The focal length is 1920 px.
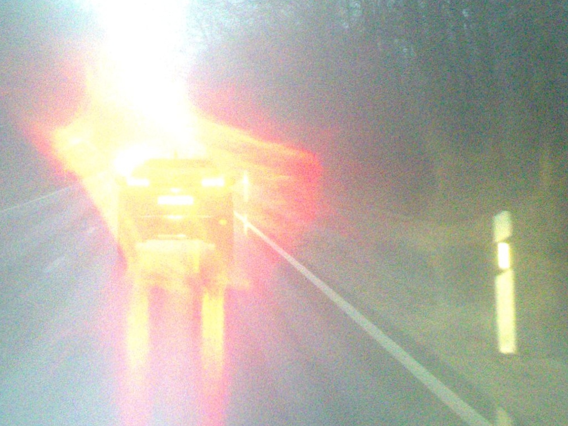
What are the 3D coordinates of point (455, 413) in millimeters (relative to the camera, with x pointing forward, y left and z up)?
(12211, -1088, -1265)

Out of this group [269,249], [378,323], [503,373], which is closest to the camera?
[503,373]

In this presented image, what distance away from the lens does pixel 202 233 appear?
27690mm

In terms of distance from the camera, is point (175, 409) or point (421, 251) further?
point (175, 409)

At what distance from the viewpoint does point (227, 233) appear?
90.8 feet

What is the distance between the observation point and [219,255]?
91.0ft

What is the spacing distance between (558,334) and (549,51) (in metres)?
25.5

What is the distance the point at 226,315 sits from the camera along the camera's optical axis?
2756 centimetres

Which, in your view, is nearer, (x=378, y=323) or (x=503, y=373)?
(x=503, y=373)

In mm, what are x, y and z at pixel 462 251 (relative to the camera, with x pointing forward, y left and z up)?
(14451, -1333, -286)

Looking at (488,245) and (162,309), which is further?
(162,309)

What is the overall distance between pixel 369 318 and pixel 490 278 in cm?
399

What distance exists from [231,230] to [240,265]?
526 mm

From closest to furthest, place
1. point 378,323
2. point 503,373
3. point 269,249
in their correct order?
point 503,373 → point 378,323 → point 269,249

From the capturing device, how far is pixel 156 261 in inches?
1089

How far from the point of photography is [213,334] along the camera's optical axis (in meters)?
27.7

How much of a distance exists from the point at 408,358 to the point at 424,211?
1.14m

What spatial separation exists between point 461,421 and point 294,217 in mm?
15908

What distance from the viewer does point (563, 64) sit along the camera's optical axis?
129 ft

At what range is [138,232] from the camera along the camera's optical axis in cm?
2762

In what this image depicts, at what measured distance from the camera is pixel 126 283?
27623 mm

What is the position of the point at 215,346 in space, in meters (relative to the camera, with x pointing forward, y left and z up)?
(27.57, 0.98, -1.91)

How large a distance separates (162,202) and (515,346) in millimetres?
13615
